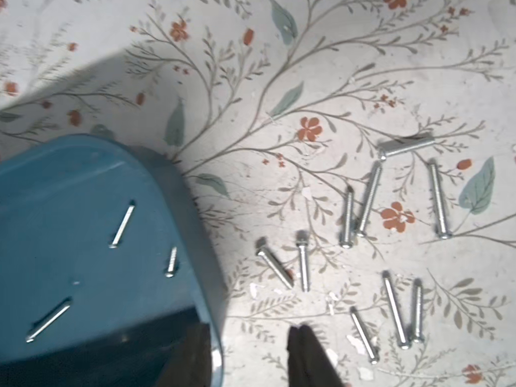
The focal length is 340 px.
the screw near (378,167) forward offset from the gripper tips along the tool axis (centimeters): 12.3
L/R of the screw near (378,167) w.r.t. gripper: right
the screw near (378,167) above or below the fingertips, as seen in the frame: above
